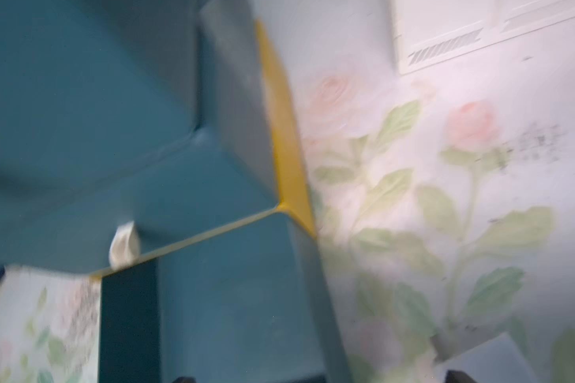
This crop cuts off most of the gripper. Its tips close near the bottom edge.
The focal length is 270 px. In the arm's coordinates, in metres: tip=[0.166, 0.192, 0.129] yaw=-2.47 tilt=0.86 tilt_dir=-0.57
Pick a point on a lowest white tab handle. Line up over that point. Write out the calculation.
Lowest white tab handle: at (124, 248)
Where the gripper would land: (369, 355)
Error right in the image ≈ -0.126 m
Error up in the image ≈ 0.060 m
Image right, in the arm's axes = (cos(yaw), sin(yaw)) = (cos(-2.47), sin(-2.47)) = (-0.783, -0.622)
Image up, in the arm's axes = (-sin(yaw), cos(yaw)) = (0.622, -0.783)
Move = error right × image right + error up × image up = -0.126 × (-0.783, -0.622) + 0.060 × (0.622, -0.783) = (0.136, 0.031) m
Target = tip + move = (0.166, 0.192) + (0.136, 0.031) = (0.302, 0.223) m
Length of the move = √(0.136² + 0.031²) = 0.139 m
Lined up before the move (within 0.02 m)? 0.139 ≥ 0.02, so no
